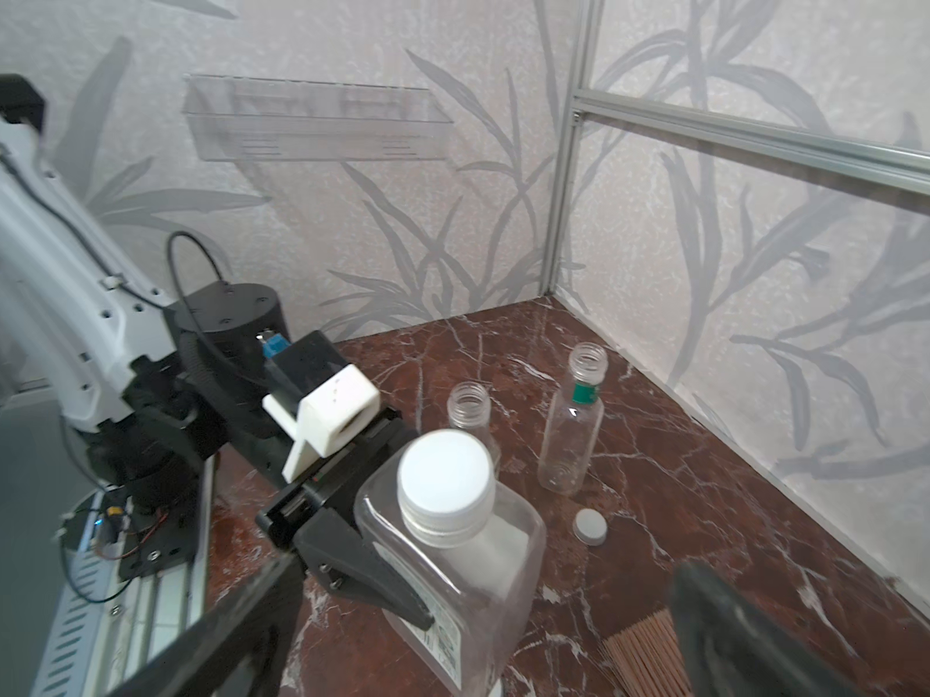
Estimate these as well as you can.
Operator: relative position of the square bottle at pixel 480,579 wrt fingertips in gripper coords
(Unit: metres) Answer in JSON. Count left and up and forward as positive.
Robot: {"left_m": 0.001, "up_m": -0.061, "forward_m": 0.041}
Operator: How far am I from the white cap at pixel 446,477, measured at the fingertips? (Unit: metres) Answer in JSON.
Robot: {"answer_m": 0.063}
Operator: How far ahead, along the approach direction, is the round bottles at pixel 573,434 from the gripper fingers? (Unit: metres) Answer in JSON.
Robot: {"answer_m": 0.318}
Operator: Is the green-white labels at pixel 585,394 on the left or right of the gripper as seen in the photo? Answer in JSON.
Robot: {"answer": "right"}
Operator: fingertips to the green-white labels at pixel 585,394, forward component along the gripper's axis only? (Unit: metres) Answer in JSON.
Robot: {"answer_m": 0.315}
